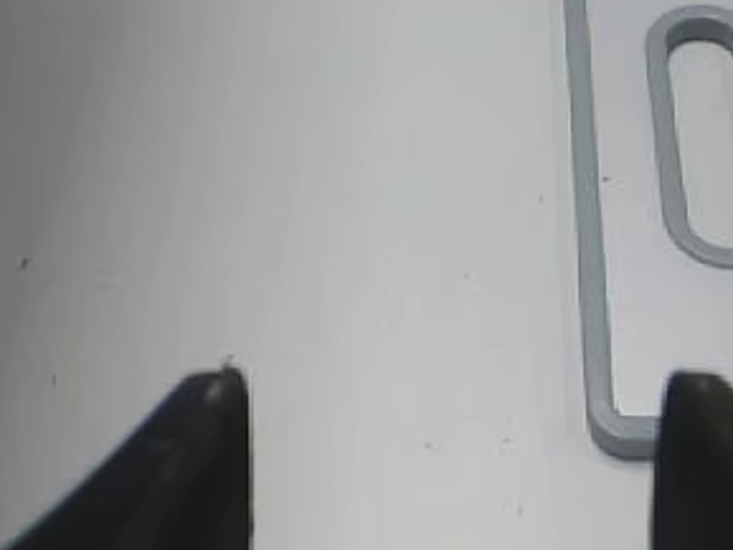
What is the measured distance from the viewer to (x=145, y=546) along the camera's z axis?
0.09m

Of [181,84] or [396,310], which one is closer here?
[396,310]

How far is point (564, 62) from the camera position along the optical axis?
436mm

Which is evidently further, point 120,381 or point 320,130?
point 320,130

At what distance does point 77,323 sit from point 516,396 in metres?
0.14

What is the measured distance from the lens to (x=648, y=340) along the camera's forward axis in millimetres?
367

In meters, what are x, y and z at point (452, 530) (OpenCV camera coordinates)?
(0.024, 0.069, 0.348)

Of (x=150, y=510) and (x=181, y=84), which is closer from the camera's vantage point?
(x=150, y=510)

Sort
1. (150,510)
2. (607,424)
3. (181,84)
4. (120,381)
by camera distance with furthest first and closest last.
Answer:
(181,84) → (120,381) → (607,424) → (150,510)

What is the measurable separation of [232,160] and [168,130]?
2.8 centimetres

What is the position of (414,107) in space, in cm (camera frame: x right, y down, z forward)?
(1.7, -5.8, 43.2)

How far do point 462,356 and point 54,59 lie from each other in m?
0.20

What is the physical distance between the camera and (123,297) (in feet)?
1.32

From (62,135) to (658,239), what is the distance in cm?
21.1

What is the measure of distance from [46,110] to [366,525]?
199mm

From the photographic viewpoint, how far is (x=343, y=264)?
0.40m

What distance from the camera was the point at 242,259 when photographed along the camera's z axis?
406mm

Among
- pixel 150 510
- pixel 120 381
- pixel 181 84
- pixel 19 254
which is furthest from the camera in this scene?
pixel 181 84

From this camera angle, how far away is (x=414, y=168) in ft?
1.37

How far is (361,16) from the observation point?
18.14 inches

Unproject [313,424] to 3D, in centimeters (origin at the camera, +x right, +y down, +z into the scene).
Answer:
(-1.5, 4.3, 37.1)

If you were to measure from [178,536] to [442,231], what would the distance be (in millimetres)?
309

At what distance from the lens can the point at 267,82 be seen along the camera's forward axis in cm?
44.8
